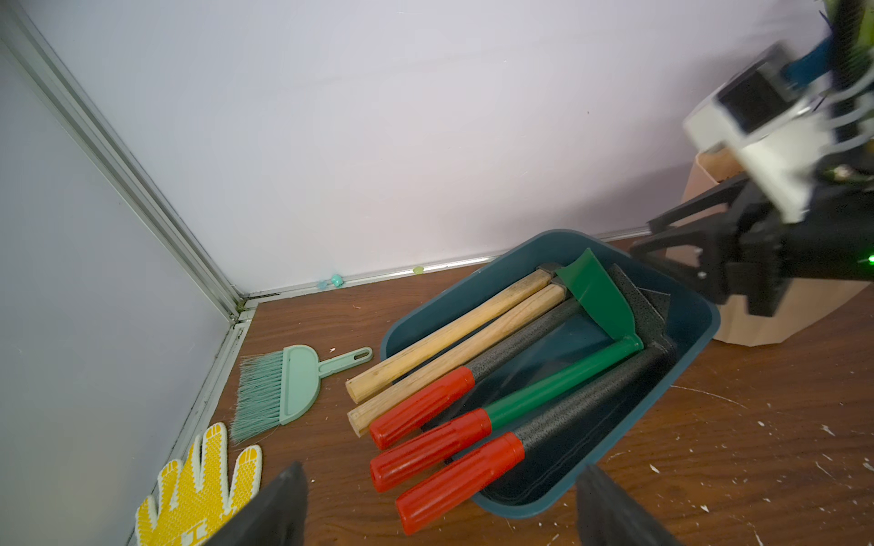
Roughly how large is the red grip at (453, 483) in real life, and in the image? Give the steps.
Actual span ≈ 10.8 cm
Edge pixels: (400, 518), (520, 441)
Span in the image = √((520 − 400)² + (518 − 441)²) = 143 px
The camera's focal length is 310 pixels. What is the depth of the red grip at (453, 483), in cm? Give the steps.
Depth = focal length × actual span ÷ span in the image = 310 × 10.8 ÷ 143 = 23.4 cm
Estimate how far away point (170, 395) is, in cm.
43.6
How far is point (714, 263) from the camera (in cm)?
22.3
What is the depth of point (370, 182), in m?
0.487
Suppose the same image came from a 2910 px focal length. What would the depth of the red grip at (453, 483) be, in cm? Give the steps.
Depth = focal length × actual span ÷ span in the image = 2910 × 10.8 ÷ 143 = 219.8 cm
